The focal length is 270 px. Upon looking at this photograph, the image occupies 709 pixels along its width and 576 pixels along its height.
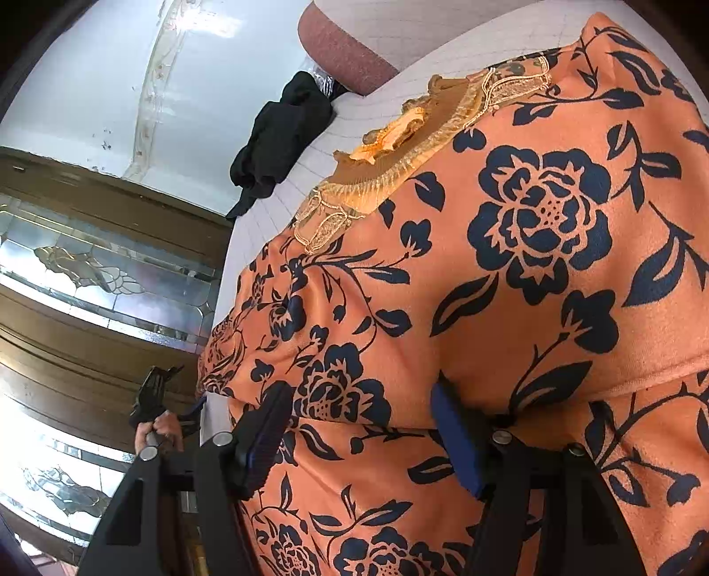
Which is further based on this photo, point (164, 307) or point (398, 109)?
point (164, 307)

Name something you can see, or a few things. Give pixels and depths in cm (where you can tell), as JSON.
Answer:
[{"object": "black cloth", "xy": [283, 137], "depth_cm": 38.0}, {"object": "orange floral garment", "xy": [509, 275], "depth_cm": 9.8}, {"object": "pale mattress", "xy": [390, 35]}]

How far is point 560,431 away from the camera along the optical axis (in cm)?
7.0

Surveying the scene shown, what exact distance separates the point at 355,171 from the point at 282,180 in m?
0.261

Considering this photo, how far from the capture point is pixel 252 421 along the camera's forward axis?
0.281ft

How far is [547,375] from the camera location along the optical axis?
0.256 feet

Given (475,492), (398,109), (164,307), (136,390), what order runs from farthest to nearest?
(164,307) > (136,390) > (398,109) > (475,492)

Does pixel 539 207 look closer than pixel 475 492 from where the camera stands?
No

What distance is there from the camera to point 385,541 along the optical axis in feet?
0.320

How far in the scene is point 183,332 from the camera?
0.845 m

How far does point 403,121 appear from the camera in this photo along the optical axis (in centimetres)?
19.0

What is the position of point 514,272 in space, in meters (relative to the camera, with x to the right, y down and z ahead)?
(0.062, -0.015, 0.096)

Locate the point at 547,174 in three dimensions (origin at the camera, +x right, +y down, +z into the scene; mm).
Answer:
(82, -59, 87)

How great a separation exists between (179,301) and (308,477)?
37.60 inches

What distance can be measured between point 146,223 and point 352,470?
44.30 inches

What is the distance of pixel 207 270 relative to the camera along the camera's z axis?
3.108 ft

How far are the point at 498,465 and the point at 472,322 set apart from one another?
0.196ft

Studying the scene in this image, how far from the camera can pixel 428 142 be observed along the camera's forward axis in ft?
0.534
